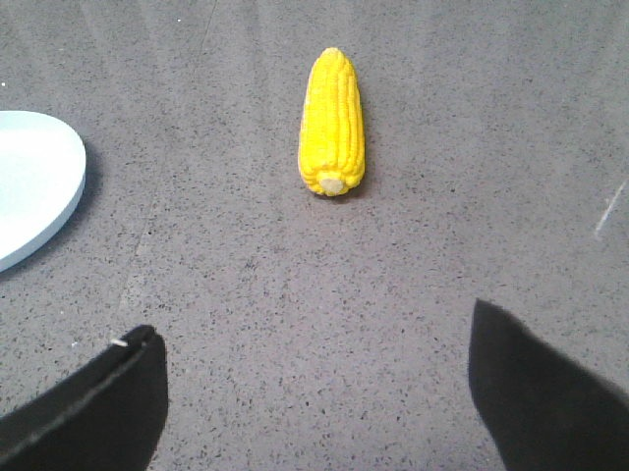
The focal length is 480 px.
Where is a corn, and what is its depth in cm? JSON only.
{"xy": [330, 136], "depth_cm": 36.2}
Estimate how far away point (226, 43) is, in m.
0.532
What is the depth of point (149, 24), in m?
0.563
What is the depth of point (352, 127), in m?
0.375
